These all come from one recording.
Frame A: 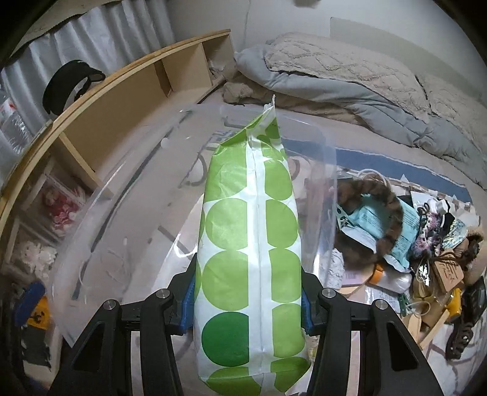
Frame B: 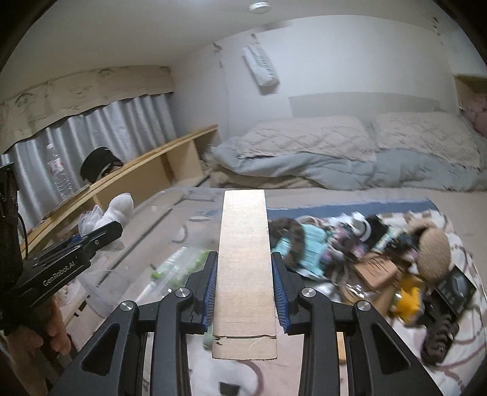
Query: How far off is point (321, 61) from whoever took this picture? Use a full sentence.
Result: The camera depth at point (321, 61) is 82.9cm.
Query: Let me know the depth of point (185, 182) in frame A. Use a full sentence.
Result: From the lens, point (185, 182) in frame A is about 43.9cm away.
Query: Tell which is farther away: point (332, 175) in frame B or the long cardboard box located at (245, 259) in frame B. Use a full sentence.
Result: Depth comparison of point (332, 175) in frame B and the long cardboard box located at (245, 259) in frame B: the farther is point (332, 175) in frame B.
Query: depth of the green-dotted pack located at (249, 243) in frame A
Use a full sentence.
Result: Looking through the camera, the green-dotted pack located at (249, 243) in frame A is about 8.4cm away.
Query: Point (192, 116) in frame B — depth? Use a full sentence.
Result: The distance between the lens and point (192, 116) in frame B is 132.5cm.
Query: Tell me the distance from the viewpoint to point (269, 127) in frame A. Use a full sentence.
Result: The camera sees point (269, 127) in frame A at a depth of 11.7cm.
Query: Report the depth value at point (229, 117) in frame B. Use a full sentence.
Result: The z-distance from the camera to point (229, 117) in frame B is 124.8cm.
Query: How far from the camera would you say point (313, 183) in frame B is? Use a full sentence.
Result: The camera depth at point (313, 183) in frame B is 79.7cm.
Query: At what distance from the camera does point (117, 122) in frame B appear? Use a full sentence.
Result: Point (117, 122) in frame B is at a depth of 83.3cm.
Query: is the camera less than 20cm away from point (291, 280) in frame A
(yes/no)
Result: Yes.
